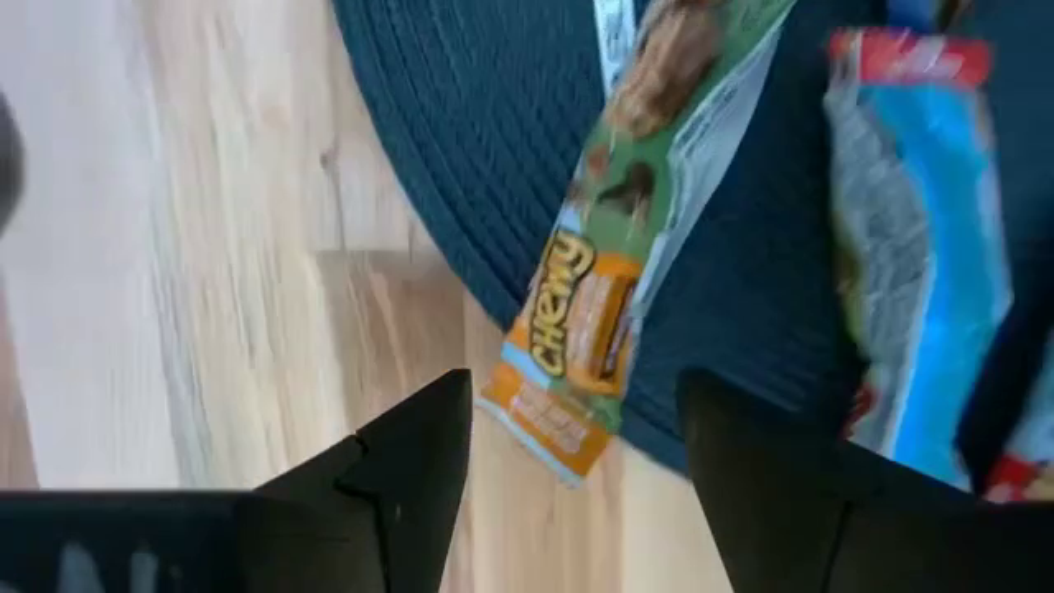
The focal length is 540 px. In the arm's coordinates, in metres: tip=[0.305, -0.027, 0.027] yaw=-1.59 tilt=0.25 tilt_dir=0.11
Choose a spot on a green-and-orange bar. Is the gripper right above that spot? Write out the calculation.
Green-and-orange bar: at (601, 287)
Going straight down, the gripper lands at: (576, 380)
Gap right in the image ≈ 0.005 m
Gap up in the image ≈ 0.021 m
Image right, in the arm's axes = (cos(yaw), sin(yaw)) = (cos(-1.59), sin(-1.59)) = (-0.019, -1.000)
Image up, in the arm's axes = (-sin(yaw), cos(yaw)) = (1.000, -0.019)
Move = gap right · image right + gap up · image up = 0.005 · (-0.019, -1.000) + 0.021 · (1.000, -0.019) = (0.021, -0.005) m
Goal = tip + move = (0.305, -0.027) + (0.021, -0.005) = (0.326, -0.032) m
Distance to move = √(0.021² + (-0.005)²) = 0.022 m
Lined up (within 0.02 m)? 0.022 ≥ 0.02, so no
